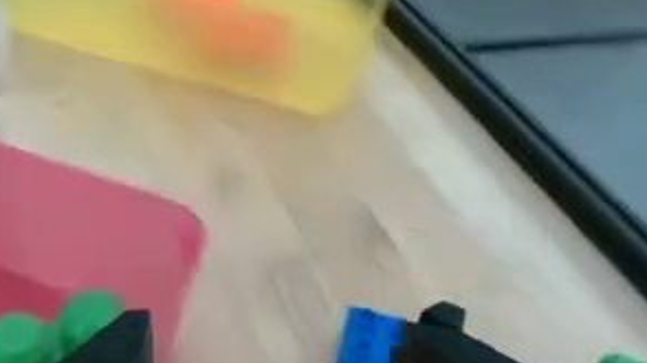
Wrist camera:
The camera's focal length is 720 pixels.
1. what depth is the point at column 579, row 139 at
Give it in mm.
2227 millimeters.
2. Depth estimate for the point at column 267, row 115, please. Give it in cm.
About 45.2 centimeters.
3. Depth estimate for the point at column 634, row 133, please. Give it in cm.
The camera is 230.8 centimeters from the point at column 634, row 133.
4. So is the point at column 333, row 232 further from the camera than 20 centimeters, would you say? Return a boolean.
True
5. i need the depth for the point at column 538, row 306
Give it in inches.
Somewhere near 14.6 inches.
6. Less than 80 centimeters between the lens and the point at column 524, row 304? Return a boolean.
True
